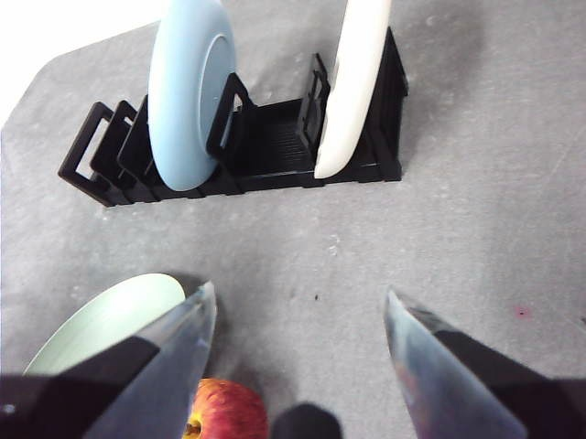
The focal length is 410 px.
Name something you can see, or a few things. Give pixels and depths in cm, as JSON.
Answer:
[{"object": "apple", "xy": [229, 412], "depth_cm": 28.3}, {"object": "white plate", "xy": [352, 88], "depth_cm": 26.4}, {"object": "green plate", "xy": [110, 320], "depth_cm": 44.0}, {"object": "counter", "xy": [494, 210], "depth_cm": 33.1}, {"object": "rack", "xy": [265, 146], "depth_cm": 47.5}, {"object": "blue plate", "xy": [188, 91], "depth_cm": 33.7}]

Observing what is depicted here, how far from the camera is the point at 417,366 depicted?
105 millimetres

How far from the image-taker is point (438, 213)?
351mm

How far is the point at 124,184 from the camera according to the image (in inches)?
20.56

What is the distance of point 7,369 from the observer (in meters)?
0.486

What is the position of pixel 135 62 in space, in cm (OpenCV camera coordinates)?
(-29.2, -27.5, 73.2)

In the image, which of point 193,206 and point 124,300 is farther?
point 193,206

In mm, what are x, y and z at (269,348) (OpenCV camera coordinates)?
(-27, 113, 358)

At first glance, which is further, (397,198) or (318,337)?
(397,198)

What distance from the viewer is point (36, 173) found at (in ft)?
2.263

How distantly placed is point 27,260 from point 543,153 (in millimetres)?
633

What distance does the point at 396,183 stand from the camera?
383 millimetres

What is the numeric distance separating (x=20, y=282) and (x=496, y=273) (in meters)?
0.582

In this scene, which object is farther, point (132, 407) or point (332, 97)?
point (332, 97)

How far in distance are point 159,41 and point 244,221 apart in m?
0.193

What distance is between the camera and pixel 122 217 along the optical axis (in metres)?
0.535

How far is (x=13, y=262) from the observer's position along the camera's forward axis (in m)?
0.589

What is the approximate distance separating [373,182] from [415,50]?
0.171 m
